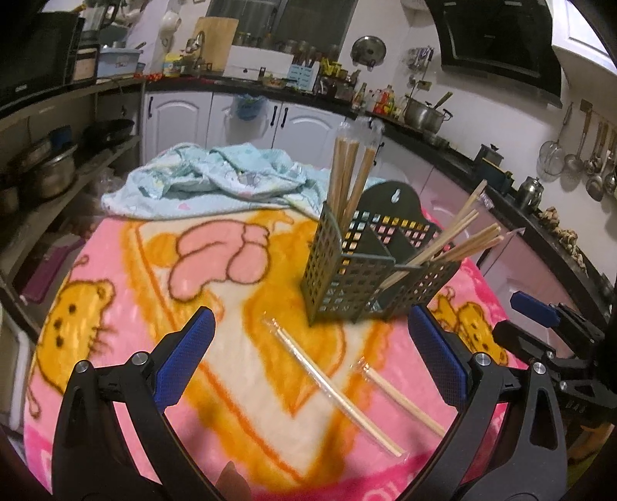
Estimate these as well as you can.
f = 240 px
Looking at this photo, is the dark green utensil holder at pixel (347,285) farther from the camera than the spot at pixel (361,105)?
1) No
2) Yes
1
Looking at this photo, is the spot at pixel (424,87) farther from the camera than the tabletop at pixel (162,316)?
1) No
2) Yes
2
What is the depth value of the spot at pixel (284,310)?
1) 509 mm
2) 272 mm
2
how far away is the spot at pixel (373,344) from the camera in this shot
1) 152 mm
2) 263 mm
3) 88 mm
2
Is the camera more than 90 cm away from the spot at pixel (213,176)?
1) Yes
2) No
2
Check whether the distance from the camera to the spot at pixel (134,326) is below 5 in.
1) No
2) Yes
1
